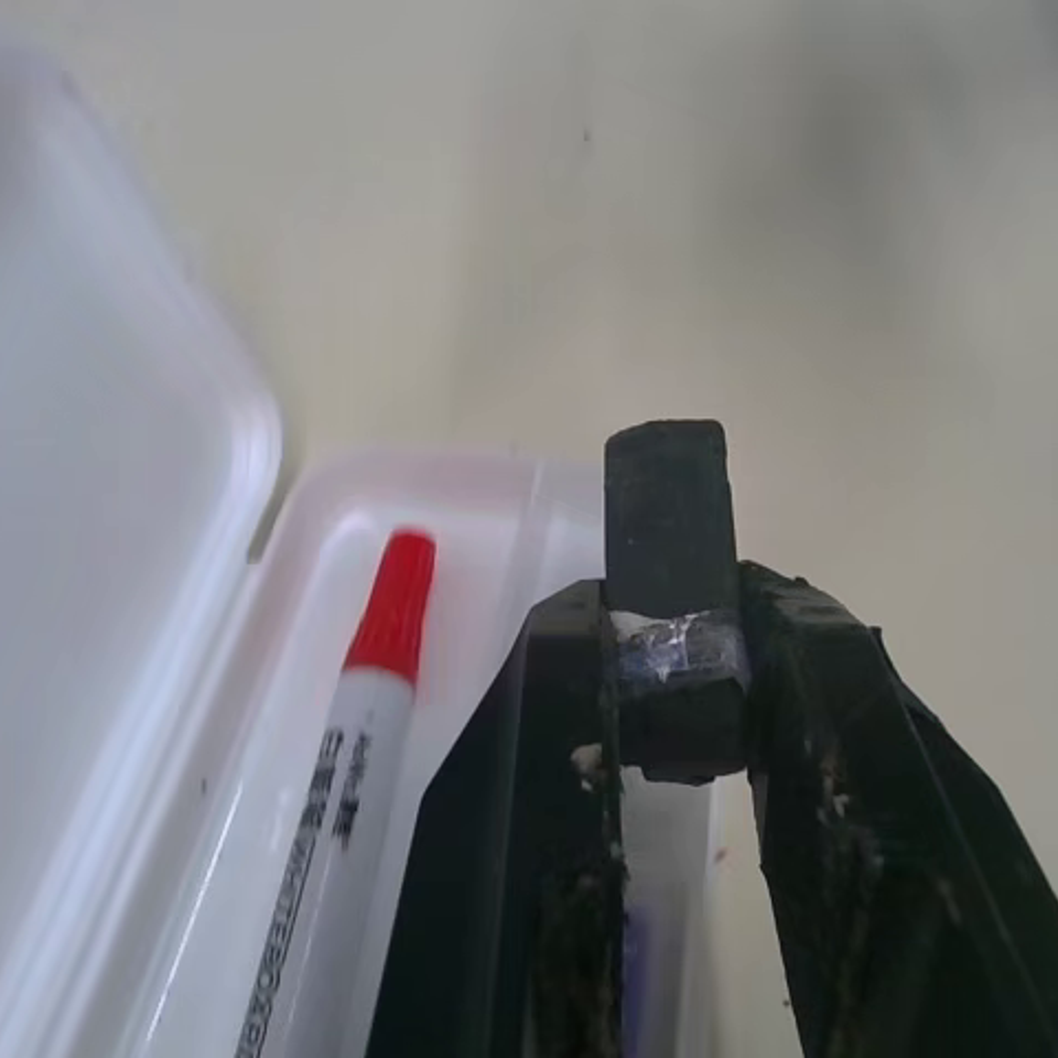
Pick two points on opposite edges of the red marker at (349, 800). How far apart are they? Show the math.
True span ≈ 1.5 cm
Edges: (308, 789), (389, 811)
Apparent span = √((389 - 308)² + (811 - 789)²) = 84 px
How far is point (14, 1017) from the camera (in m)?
0.124
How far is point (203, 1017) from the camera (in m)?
0.138
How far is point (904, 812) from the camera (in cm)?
6.3
